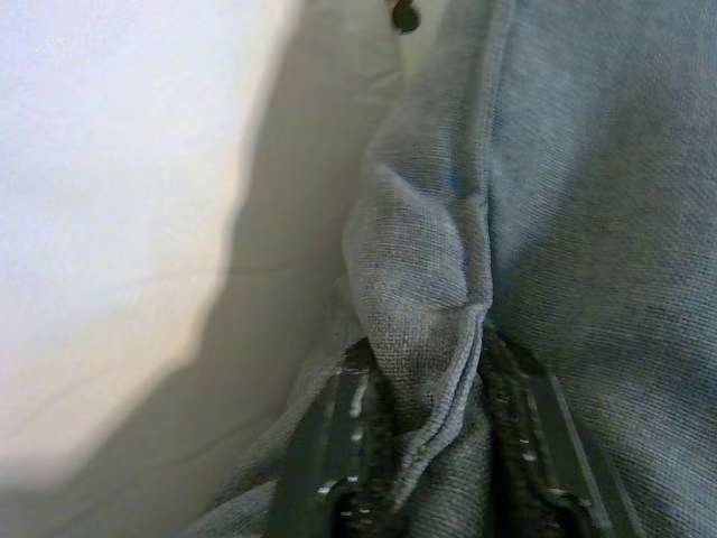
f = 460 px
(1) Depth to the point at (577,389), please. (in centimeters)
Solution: 9.5 cm.
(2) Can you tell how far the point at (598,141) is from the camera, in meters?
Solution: 0.120 m.
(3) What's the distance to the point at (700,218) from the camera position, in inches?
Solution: 3.9 in.
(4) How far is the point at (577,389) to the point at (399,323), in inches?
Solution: 1.6 in.
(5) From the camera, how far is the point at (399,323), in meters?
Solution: 0.091 m.
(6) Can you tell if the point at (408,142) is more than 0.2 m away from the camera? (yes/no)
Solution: No.
